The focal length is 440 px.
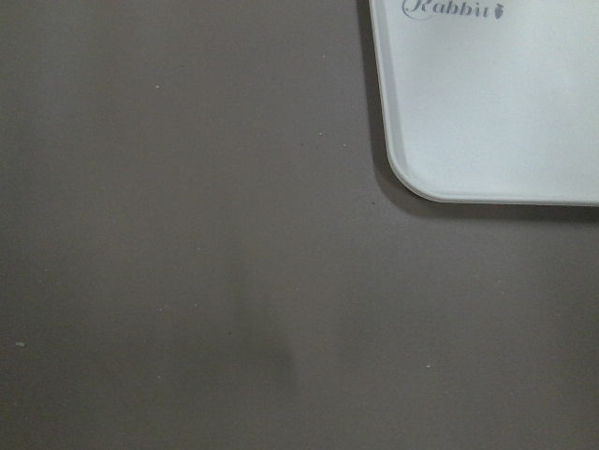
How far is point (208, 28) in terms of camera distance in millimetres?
306

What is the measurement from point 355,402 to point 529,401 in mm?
99

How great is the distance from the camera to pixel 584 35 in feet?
1.163

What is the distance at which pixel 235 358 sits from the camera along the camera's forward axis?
0.750 ft

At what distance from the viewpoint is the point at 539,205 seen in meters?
0.289

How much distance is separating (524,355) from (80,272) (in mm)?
253

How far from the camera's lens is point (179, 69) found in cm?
28.9

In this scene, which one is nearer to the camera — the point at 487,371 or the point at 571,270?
the point at 487,371

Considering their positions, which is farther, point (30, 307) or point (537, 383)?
point (537, 383)

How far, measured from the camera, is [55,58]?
28.0cm

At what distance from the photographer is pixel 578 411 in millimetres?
243

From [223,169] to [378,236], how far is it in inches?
4.08

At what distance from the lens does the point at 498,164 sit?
29.5 cm

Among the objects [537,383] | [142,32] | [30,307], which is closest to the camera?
[30,307]

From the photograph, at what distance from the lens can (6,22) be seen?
28.5 cm

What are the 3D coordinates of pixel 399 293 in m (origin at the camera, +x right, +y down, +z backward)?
(0.058, 0.039, -0.254)

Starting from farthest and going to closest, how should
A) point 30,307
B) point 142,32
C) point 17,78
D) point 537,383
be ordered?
point 142,32 → point 17,78 → point 537,383 → point 30,307

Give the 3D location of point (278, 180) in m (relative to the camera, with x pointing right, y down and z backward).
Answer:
(-0.013, -0.029, -0.270)

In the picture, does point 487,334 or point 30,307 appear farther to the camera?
point 487,334

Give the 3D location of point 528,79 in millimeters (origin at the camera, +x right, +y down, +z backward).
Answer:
(172, -112, -328)

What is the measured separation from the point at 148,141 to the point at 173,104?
3.1 centimetres

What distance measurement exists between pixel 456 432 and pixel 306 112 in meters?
0.210

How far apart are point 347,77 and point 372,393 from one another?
0.681 feet
